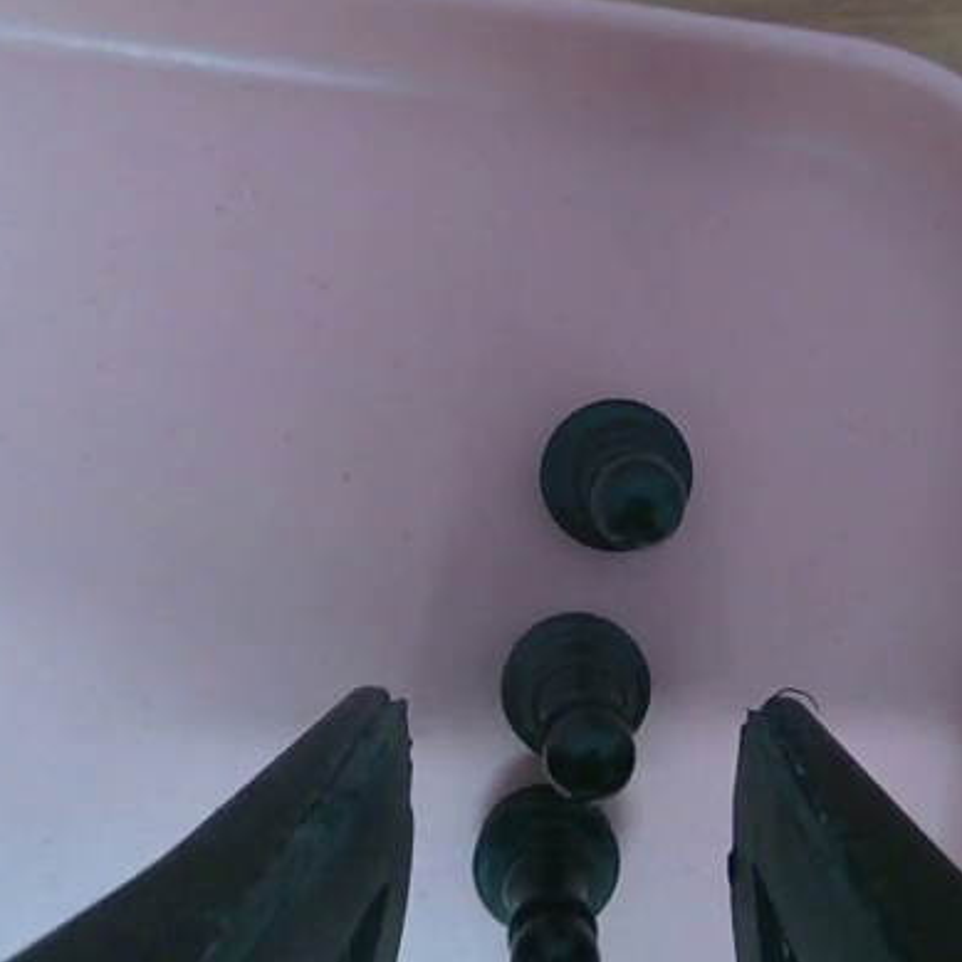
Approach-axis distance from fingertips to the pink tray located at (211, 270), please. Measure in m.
0.025 m.
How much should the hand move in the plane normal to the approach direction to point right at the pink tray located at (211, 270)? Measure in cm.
Left by 3.9 cm, up by 4.1 cm.
